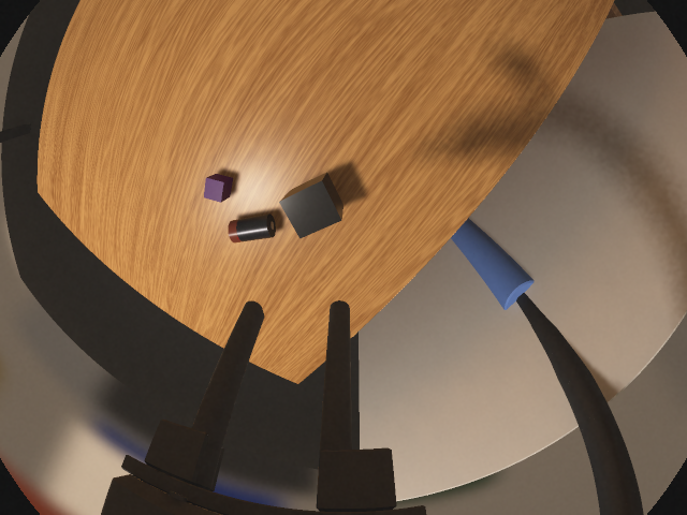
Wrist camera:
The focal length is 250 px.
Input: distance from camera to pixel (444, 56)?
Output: 22.1 cm
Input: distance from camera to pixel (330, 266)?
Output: 37.3 cm
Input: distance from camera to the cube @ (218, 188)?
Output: 28.9 cm
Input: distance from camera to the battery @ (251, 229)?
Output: 31.2 cm
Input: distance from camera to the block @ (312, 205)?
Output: 26.6 cm
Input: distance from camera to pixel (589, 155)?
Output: 30.6 cm
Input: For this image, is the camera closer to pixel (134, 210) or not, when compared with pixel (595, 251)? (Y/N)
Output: N
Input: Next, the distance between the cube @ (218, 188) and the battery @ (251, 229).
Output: 7.2 cm
